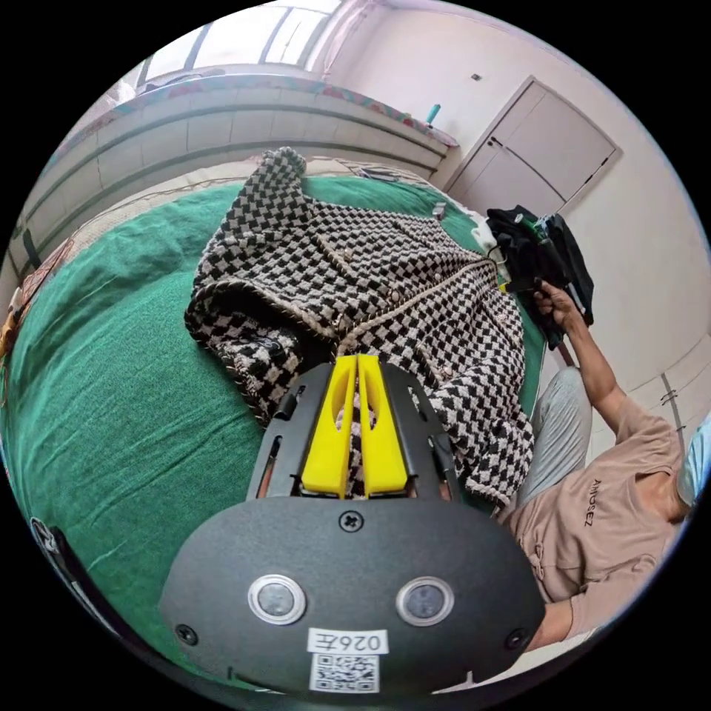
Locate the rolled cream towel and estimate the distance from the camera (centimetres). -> no rolled cream towel in this image
